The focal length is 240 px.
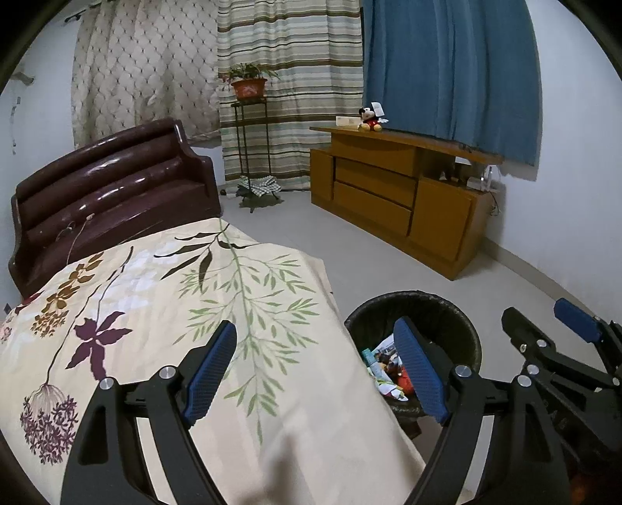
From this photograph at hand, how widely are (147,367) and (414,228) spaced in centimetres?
135.1

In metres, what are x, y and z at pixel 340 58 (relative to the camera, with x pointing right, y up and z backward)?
(0.231, 1.801, -1.544)

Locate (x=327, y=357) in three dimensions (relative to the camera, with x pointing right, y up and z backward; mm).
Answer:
(13, -94, -218)

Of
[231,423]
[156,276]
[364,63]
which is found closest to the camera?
[231,423]

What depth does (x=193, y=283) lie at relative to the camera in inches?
12.14

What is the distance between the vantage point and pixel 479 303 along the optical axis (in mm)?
1029

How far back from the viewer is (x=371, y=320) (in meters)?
0.443

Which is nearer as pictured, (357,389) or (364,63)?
(357,389)

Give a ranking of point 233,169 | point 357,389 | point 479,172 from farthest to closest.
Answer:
point 233,169
point 479,172
point 357,389

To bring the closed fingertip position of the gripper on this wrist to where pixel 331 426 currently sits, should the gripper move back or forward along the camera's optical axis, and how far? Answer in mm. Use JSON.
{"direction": "forward", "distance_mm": 31}

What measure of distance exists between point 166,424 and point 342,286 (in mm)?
1168

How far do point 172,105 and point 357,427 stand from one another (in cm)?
263.8

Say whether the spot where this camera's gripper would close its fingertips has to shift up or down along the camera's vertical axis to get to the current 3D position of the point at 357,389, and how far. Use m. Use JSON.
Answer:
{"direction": "down", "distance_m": 0.081}

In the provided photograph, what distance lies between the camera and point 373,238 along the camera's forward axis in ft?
5.140

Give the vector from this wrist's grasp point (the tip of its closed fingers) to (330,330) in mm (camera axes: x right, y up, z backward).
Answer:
(17, -39, -114)

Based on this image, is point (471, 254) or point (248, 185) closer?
point (471, 254)

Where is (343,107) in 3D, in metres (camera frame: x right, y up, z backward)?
(0.265, 1.401, -1.844)

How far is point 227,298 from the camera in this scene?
289mm

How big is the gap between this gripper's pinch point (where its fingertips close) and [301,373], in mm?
102

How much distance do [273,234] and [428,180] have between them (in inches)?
41.90

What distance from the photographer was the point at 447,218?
1067 millimetres

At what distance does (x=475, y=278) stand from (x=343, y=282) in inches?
31.95

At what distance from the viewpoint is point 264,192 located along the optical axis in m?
1.946

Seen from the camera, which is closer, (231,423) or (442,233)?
(231,423)

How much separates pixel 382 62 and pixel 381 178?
42.79 inches

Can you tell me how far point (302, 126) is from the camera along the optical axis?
1957 millimetres

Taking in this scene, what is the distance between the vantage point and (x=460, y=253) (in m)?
1.087
